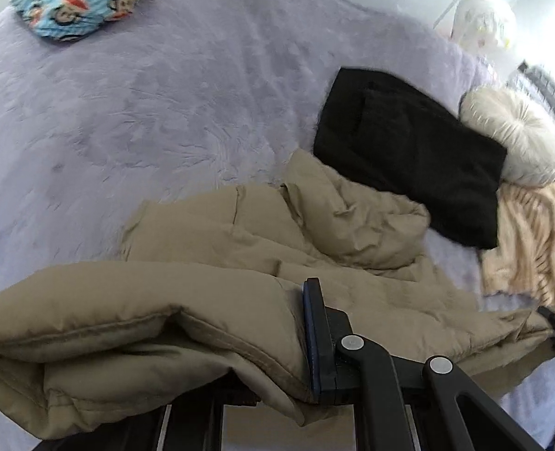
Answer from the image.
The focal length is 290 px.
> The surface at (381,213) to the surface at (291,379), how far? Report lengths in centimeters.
approx. 33 centimeters
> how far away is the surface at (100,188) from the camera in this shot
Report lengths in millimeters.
approx. 283 millimeters
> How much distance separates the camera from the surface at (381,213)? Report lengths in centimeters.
approx. 37 centimeters
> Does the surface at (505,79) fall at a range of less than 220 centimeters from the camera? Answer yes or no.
yes
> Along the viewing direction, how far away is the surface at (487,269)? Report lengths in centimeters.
approx. 48 centimeters
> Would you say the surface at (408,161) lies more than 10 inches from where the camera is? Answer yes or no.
yes
